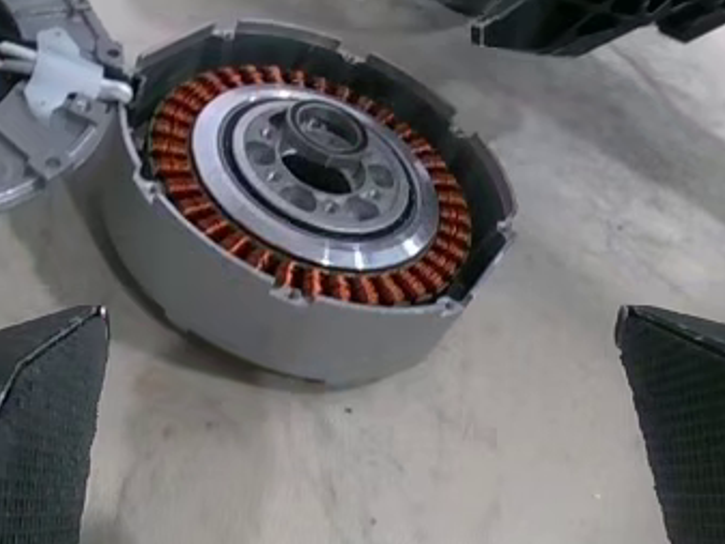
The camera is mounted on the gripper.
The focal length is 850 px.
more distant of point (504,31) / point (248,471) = Point (504,31)
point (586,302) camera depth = 23.3 cm
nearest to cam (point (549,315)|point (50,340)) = Point (50,340)
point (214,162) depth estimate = 17.3 cm
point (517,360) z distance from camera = 20.6 cm
